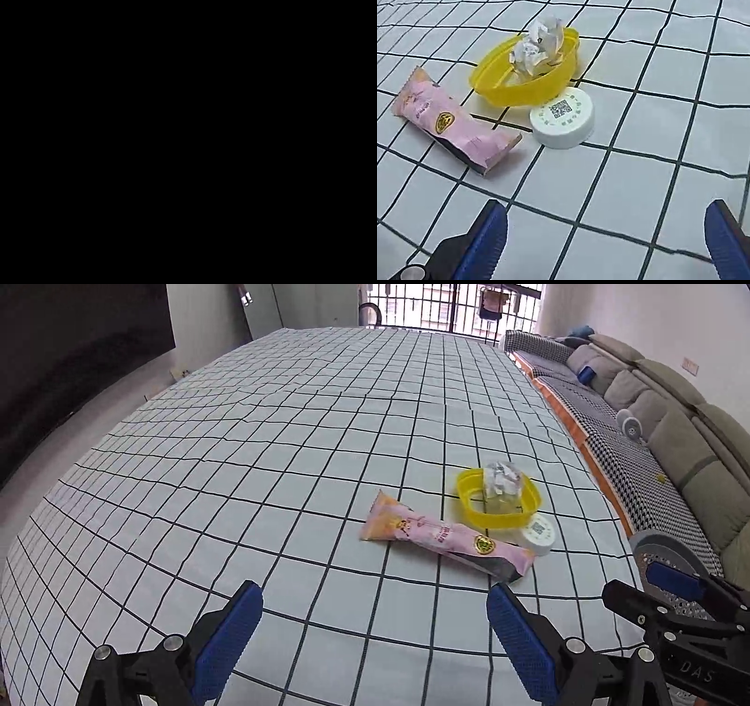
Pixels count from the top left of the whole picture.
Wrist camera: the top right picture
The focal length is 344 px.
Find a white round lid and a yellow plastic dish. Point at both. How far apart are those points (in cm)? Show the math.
White round lid: at (564, 117), depth ≈ 19.1 cm
Yellow plastic dish: at (526, 76), depth ≈ 20.2 cm
Gap in the image plane ≈ 3.5 cm
Depth gap = 20.2 - 19.1 = 1.1 cm
Distance = √(gap in the image plane² + depth gap²) = √(3.5² + 1.1²) = 3.7 cm
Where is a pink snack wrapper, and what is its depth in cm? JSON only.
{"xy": [456, 123], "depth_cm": 17.9}
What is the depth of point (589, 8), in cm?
28.4
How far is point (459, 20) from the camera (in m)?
0.311
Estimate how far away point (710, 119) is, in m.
0.190
